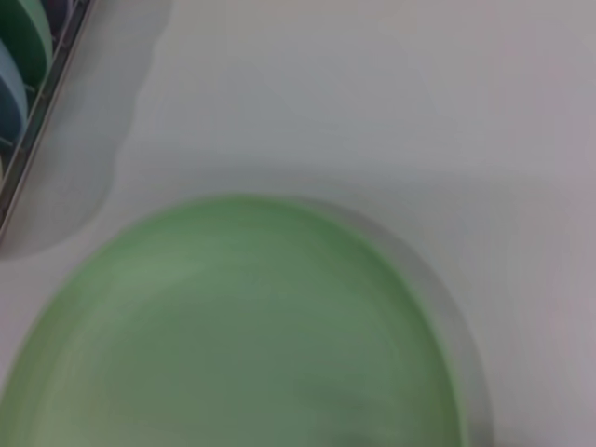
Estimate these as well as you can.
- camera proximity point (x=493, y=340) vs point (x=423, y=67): Point (x=493, y=340)
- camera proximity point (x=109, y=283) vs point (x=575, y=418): Point (x=575, y=418)
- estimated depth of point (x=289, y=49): 0.304 meters
